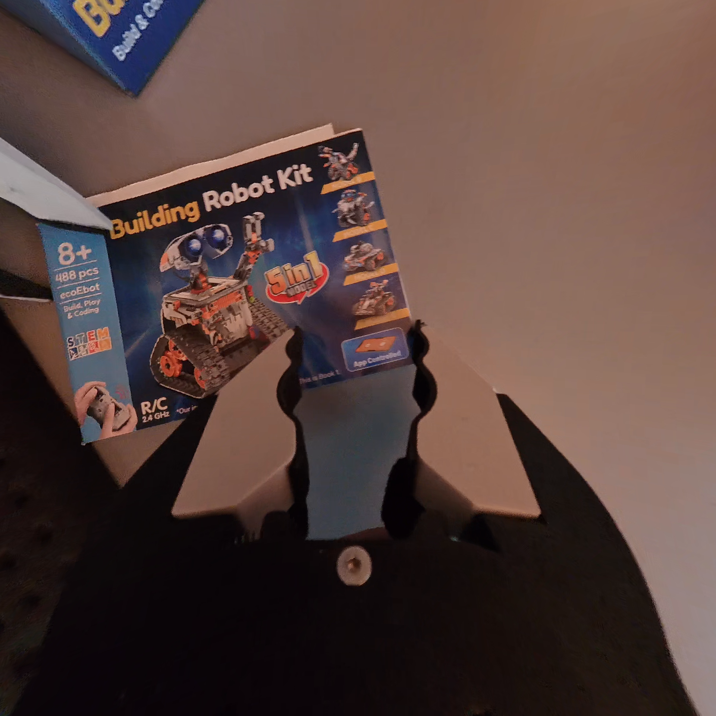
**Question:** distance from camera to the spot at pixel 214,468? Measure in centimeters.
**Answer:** 7 centimeters

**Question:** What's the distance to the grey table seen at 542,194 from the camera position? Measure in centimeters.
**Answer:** 15 centimeters

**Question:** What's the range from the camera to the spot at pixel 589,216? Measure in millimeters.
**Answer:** 149 millimeters

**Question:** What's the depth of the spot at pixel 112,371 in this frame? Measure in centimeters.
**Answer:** 17 centimeters

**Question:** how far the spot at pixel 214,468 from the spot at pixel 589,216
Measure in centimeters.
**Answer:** 19 centimeters

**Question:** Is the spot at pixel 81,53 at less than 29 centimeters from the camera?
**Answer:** yes

